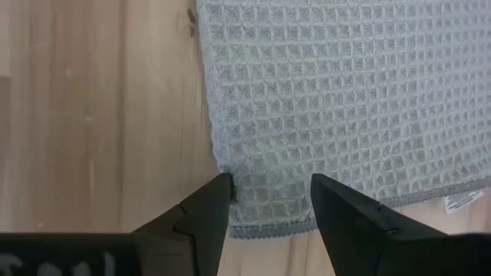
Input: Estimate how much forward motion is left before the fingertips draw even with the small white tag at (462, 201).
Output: The small white tag at (462, 201): 3.0 centimeters.
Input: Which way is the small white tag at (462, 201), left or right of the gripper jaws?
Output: Right.
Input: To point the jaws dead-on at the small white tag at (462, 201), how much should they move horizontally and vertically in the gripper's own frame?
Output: Shift 11.8 centimeters to the right and 3.1 centimeters down.
